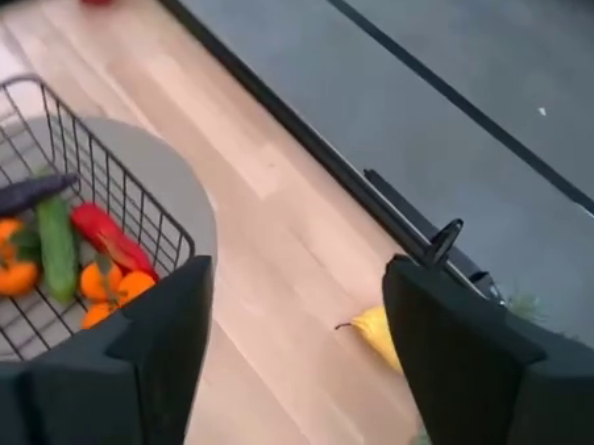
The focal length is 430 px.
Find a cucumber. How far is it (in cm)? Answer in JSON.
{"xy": [61, 265], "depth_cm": 44.7}
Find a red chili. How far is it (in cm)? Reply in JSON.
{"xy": [92, 221], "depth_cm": 48.0}
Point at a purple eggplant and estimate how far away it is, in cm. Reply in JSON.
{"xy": [8, 200], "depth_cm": 46.9}
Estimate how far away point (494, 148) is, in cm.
159.8
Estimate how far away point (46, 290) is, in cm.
48.0
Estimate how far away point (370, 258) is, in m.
0.541
